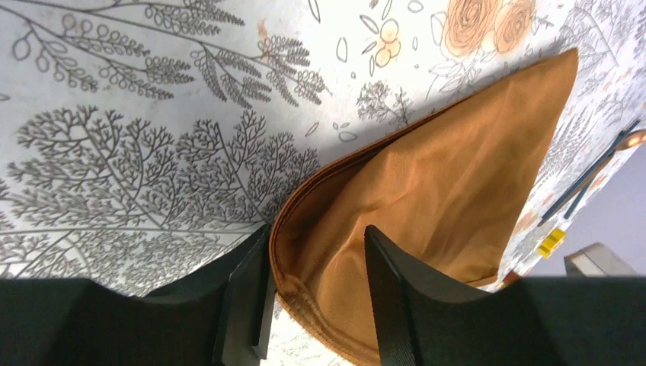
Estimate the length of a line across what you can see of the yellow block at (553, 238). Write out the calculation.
Actual size ≈ 6.6 cm
Edge pixels: (540, 255), (562, 229)
Apparent size = √((562 - 540)² + (255 - 229)²) = 34 px
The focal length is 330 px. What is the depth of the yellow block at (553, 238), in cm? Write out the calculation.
Distance from the camera = focal length · actual size / apparent size = 330 · 6.6 / 34 = 64.1 cm
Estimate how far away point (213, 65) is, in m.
0.096
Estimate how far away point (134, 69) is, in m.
0.085
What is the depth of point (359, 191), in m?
0.153
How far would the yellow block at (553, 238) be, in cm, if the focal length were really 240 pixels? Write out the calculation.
Distance from the camera = focal length · actual size / apparent size = 240 · 6.6 / 34 = 46.6 cm
